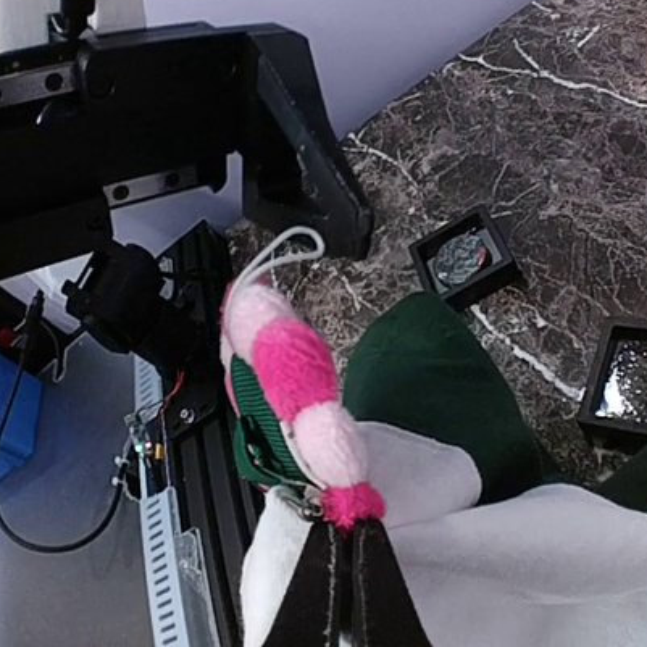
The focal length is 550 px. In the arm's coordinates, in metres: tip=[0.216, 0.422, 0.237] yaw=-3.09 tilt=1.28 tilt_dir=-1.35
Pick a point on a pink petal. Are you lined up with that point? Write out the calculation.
Pink petal: pixel (297, 365)
Spot straight below the gripper: (563, 625)
Offset right in the image ~ 0.003 m
Offset up in the image ~ 0.025 m
Image right, in the arm's axes = (cos(yaw), sin(yaw)) = (cos(-3.09), sin(-3.09)) = (-0.999, -0.052)
Image up, in the arm's axes = (-sin(yaw), cos(yaw)) = (0.052, -0.999)
Move = offset right * image right + offset up * image up = 0.003 * (-0.999, -0.052) + 0.025 * (0.052, -0.999) = (-0.002, -0.025) m
Goal = tip + move = (0.216, 0.422) + (-0.002, -0.025) = (0.214, 0.397) m
Distance to move = sqrt((-0.002)**2 + (-0.025)**2) = 0.025 m
Lined up (within 0.02 m)? 0.025 >= 0.02, so no
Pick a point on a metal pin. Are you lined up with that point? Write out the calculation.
Metal pin: pixel (312, 504)
Spot straight below the gripper: (563, 625)
Offset right in the image ~ -0.004 m
Offset up in the image ~ 0.006 m
Image right, in the arm's axes = (cos(yaw), sin(yaw)) = (cos(-3.09), sin(-3.09)) = (-0.999, -0.052)
Image up, in the arm's axes = (-sin(yaw), cos(yaw)) = (0.052, -0.999)
Move = offset right * image right + offset up * image up = -0.004 * (-0.999, -0.052) + 0.006 * (0.052, -0.999) = (0.004, -0.006) m
Goal = tip + move = (0.216, 0.422) + (0.004, -0.006) = (0.220, 0.416) m
Distance to move = sqrt(0.004**2 + (-0.006)**2) = 0.007 m
Lined up (within 0.02 m)? 0.007 < 0.02, so yes
